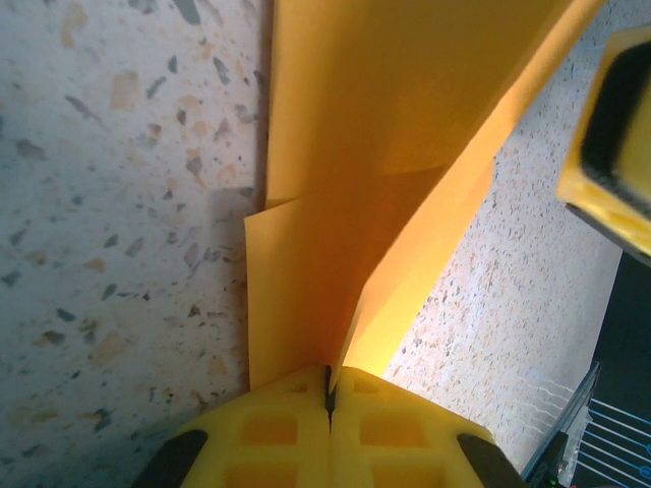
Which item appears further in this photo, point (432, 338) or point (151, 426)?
point (432, 338)

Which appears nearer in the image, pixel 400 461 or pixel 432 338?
pixel 400 461

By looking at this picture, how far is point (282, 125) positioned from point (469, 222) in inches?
3.43

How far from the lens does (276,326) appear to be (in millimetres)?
79

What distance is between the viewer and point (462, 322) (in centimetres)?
15.4

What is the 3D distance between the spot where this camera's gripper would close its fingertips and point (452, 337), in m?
0.074

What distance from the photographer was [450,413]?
7.0cm

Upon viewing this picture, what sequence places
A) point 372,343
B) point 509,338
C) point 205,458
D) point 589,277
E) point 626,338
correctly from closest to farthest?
point 205,458, point 372,343, point 509,338, point 589,277, point 626,338

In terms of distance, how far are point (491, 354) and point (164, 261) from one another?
17.6cm

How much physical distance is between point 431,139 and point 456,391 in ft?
0.396

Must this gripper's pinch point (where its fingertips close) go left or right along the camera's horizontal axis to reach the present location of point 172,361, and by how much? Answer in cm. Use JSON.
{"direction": "left", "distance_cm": 2.7}

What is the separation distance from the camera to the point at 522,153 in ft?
0.523

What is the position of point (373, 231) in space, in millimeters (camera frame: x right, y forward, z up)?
(11, 88, 3)

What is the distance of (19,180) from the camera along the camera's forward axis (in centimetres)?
4.5

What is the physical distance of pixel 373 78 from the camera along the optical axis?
0.258 ft

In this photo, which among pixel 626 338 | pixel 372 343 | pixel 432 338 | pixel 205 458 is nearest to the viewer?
pixel 205 458

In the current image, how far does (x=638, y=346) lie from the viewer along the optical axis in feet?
1.846

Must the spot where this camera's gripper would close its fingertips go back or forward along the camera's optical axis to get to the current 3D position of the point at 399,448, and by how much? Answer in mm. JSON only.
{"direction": "back", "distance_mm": 34}

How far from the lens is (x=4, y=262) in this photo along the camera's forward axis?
4.6 cm

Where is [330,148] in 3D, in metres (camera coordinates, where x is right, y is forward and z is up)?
(0.001, 0.077, 0.018)

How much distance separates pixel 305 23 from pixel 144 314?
0.179 ft

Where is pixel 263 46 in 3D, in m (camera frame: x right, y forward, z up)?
(-0.010, 0.064, 0.032)

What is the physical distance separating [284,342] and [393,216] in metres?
0.036

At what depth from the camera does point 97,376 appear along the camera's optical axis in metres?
0.057

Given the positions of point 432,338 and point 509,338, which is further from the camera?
point 509,338

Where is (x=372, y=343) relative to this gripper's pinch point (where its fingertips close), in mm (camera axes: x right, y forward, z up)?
(12, 15, 7)

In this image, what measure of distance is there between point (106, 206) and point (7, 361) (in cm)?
2.2
